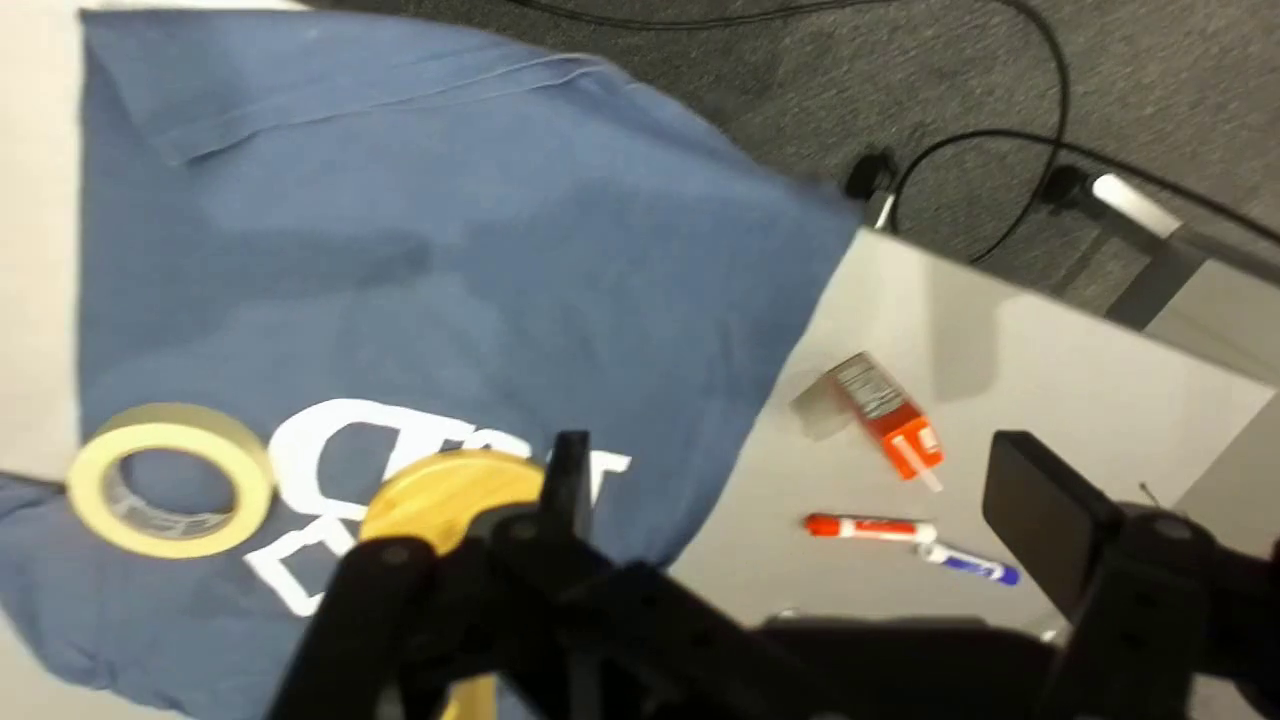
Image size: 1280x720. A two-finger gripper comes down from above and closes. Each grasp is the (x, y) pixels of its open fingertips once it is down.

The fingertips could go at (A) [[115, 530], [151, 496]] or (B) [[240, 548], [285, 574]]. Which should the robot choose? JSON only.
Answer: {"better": "A", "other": "misses"}

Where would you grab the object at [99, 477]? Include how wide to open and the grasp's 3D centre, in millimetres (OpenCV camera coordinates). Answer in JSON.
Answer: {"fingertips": [[70, 435], [142, 461]], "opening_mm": 42, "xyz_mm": [-347, 57, 475]}

